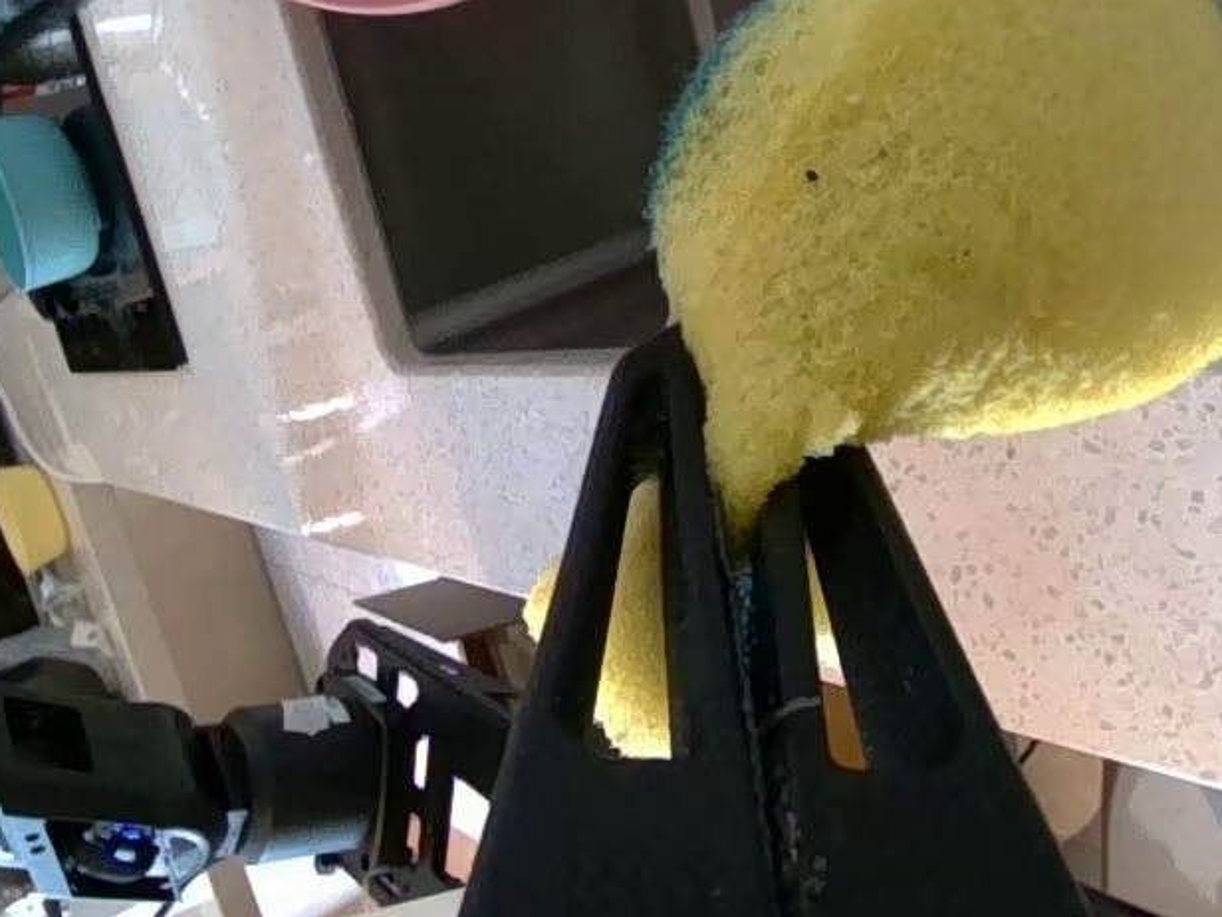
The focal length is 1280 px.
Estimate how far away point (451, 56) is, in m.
0.595
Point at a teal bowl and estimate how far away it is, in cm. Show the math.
Position in the image: (24, 165)
Endpoints: (12, 117), (56, 282)
Size in pixels = √((56 - 12)² + (282 - 117)²) = 171 px
Real size ≈ 10.9 cm
Distance from the camera = focal length × real size / size in pixels = 1280 × 10.9 / 171 = 81.6 cm
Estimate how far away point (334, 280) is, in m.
0.598
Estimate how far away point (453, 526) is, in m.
0.579
